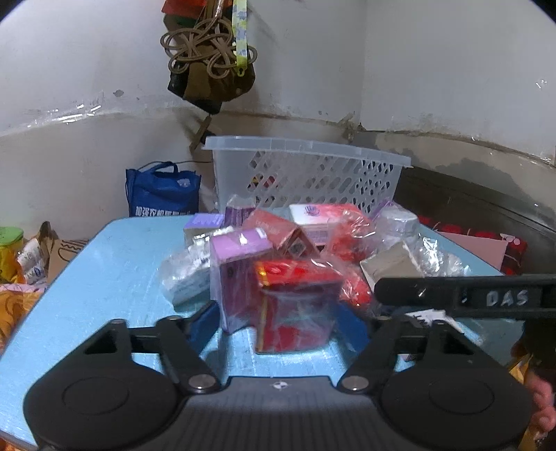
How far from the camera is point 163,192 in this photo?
0.77 m

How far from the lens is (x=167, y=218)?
0.40 metres

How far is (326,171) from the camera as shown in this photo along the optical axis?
0.979 ft

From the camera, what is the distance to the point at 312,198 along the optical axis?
1.029 ft

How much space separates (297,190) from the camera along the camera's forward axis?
30.3 centimetres

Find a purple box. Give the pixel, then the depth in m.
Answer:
(236,277), 0.155 m

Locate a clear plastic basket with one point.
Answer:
[306,173]

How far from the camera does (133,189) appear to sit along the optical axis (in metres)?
0.75

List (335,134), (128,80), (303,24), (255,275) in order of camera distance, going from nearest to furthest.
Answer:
(255,275) → (128,80) → (303,24) → (335,134)

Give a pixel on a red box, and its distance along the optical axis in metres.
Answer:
(295, 312), 0.150 metres

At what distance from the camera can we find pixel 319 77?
107.4cm

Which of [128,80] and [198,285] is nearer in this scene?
[198,285]

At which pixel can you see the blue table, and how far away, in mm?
(114, 273), 232 mm

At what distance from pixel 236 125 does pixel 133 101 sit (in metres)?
0.43

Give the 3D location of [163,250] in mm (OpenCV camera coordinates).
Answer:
(-137, 6, 290)

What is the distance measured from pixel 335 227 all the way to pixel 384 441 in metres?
0.19

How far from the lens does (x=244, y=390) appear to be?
57mm

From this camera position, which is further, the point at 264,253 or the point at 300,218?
the point at 300,218

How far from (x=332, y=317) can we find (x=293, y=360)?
38 millimetres

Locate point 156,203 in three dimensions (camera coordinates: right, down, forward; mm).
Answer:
(-394, -139, 775)

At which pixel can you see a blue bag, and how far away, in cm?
(162, 190), 76.9 cm

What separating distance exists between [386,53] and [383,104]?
12.74 inches
